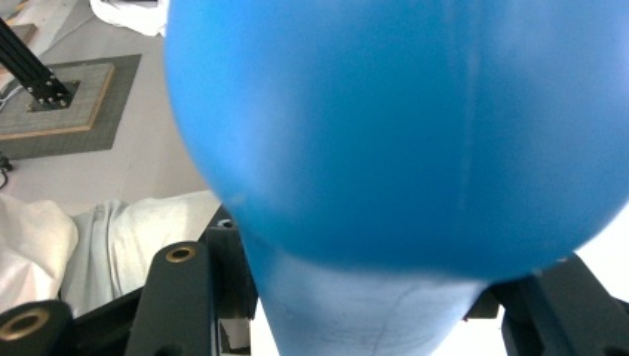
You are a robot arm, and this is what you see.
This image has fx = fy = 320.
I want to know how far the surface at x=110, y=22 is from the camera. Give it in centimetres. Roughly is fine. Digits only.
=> 172
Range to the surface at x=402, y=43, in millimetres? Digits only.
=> 40
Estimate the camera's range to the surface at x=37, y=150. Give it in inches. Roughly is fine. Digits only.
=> 50
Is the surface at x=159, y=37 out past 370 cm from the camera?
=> No.
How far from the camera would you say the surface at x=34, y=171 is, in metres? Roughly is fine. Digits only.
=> 1.21
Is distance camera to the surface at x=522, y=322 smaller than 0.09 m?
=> Yes.
